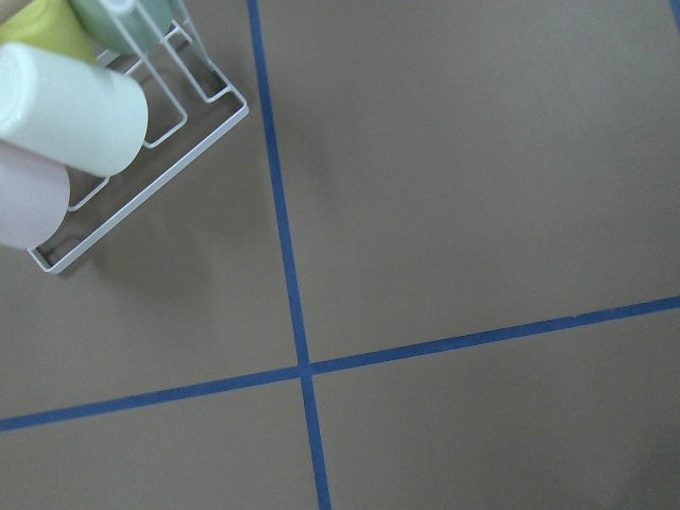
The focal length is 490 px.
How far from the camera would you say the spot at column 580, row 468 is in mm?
roughly 403 mm

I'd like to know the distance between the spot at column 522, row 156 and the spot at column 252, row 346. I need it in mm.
roughly 294 mm

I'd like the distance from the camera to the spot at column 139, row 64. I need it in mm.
roughly 461 mm

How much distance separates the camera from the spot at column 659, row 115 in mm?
roughly 452 mm

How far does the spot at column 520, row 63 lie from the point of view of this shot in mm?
roughly 463 mm

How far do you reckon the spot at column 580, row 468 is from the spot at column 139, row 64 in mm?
roughly 525 mm

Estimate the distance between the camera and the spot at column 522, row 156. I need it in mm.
roughly 448 mm

